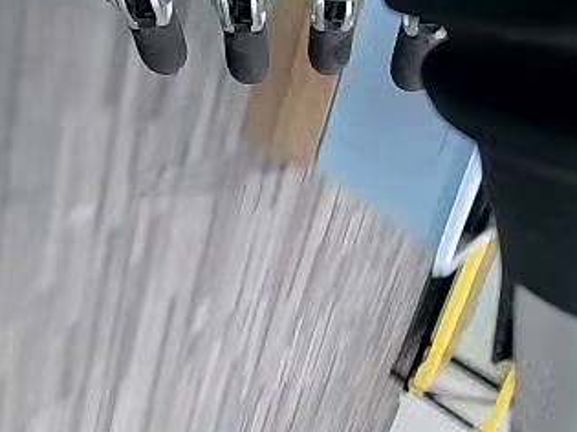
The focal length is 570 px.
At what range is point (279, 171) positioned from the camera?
3.723ft

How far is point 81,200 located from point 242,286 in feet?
1.70

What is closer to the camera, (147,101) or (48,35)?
(48,35)

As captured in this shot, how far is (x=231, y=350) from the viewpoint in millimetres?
1300

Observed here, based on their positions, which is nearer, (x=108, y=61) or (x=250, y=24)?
(x=250, y=24)

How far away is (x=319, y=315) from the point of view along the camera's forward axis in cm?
164.0

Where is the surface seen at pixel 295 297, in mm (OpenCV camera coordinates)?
(18, 204, 1454)

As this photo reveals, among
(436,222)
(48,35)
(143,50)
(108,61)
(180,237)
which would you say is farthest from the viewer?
(180,237)

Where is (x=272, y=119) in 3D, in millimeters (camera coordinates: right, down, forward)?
(-28, -161, 945)

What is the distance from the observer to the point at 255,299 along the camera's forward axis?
1.29 metres

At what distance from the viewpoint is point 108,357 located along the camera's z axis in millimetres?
966

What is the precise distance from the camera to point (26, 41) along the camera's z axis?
603mm

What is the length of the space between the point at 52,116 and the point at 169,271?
39.1 centimetres

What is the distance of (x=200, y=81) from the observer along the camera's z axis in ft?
2.77

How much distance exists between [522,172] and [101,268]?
2.814 feet

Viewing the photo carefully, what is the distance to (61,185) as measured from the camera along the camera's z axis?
0.73m

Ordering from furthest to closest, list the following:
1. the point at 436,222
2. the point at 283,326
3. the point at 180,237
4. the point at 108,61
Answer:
the point at 283,326, the point at 180,237, the point at 436,222, the point at 108,61

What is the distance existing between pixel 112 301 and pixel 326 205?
0.62 meters

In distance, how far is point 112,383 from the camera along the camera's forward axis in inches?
39.44

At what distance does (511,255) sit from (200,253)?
3.263 ft

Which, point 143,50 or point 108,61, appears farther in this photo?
point 108,61

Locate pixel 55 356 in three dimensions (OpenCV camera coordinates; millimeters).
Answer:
(-349, 209, 864)

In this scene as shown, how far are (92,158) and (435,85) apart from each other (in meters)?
0.74
